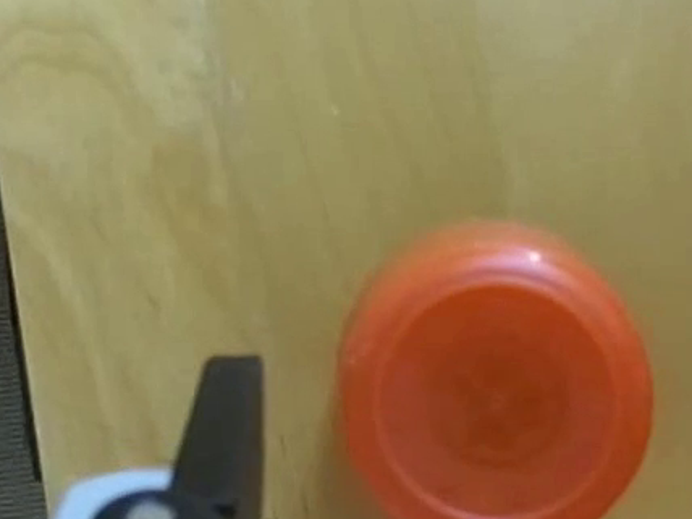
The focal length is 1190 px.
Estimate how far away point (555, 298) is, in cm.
21.6
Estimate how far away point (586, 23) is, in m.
0.333
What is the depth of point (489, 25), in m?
0.335
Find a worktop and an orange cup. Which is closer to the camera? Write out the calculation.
Worktop: pixel (610, 20), depth ≈ 33.2 cm
Orange cup: pixel (495, 392), depth ≈ 21.7 cm
Comparison: 21.7 < 33.2
Closer to the camera: orange cup
